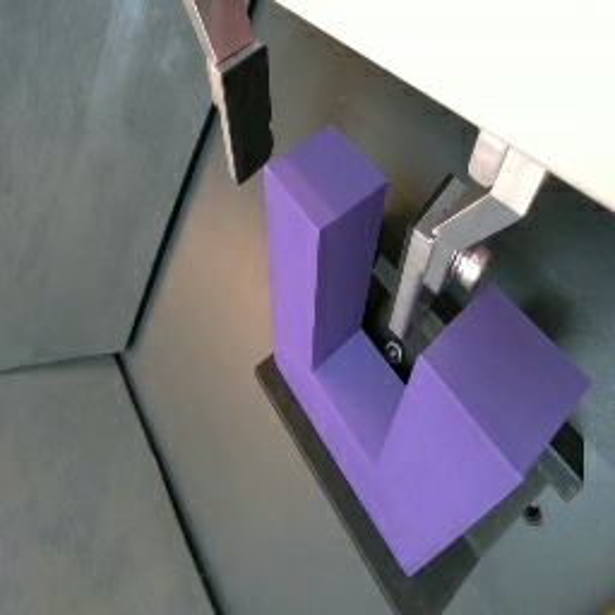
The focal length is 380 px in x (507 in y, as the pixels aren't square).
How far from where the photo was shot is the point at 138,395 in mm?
344

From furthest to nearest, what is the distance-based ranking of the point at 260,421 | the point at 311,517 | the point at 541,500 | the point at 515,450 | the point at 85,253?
the point at 85,253
the point at 260,421
the point at 311,517
the point at 541,500
the point at 515,450

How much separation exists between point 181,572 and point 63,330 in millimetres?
194

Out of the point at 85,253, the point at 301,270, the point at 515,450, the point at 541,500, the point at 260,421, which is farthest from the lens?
the point at 85,253

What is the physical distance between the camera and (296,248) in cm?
12.9

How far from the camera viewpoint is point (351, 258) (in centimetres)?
13.4

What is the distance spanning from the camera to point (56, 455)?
0.320 metres

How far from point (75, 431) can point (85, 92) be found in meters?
0.213

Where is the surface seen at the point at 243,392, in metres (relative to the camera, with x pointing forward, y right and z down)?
(0.262, -0.040, 0.045)

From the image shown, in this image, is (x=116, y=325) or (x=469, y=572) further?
(x=116, y=325)

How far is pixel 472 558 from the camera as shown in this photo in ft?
0.538

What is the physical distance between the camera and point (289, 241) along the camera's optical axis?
13.1cm

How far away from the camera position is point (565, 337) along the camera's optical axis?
151mm

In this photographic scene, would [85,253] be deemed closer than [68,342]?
Yes

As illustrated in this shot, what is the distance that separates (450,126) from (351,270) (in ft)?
0.287

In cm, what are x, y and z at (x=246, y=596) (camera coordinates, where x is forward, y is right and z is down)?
(25.8, -3.8, 15.1)

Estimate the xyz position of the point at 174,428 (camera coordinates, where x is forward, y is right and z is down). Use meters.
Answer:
(0.311, -0.105, 0.076)

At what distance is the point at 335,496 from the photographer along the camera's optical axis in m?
0.174

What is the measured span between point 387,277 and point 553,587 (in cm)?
11.8

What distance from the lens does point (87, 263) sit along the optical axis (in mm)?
317

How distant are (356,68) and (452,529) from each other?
18.2 centimetres

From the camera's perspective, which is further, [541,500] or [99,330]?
[99,330]

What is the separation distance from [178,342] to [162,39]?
169 mm
